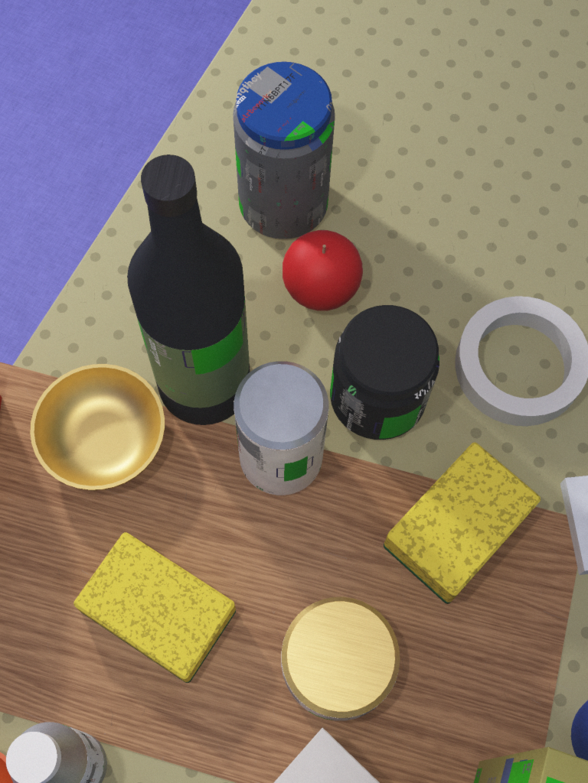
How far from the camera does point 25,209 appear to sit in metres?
1.616

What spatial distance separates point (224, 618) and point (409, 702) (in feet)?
0.489

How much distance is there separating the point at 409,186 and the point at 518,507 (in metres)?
0.314

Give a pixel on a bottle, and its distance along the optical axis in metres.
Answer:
[188,299], 0.654 metres

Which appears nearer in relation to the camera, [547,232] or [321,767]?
[321,767]

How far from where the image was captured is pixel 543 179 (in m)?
0.934

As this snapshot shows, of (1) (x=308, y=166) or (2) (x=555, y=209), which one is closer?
(1) (x=308, y=166)

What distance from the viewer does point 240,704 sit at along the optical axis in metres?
0.764

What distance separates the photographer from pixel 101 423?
839mm

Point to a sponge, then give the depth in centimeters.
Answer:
(460,522), 77.9 centimeters

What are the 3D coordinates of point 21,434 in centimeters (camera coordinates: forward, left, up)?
(83.9, 21.9, -3.5)

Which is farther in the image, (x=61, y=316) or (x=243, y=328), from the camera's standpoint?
(x=61, y=316)

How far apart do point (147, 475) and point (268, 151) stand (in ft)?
0.885

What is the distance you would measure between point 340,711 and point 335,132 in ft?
1.672

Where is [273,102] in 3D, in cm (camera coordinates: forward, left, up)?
(78.3, 1.5, 21.7)

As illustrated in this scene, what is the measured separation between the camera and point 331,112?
0.790 metres

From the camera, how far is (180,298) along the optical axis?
2.144 feet

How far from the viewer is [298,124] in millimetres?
776

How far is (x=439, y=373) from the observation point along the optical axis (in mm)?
864
